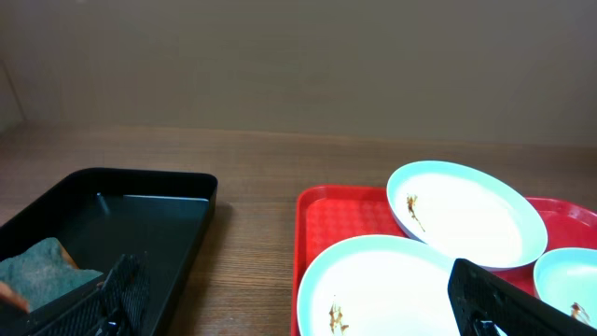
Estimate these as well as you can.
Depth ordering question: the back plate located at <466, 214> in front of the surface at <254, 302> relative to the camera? No.
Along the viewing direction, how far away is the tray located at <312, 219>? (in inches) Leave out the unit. 15.0
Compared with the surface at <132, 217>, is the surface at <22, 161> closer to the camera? No.
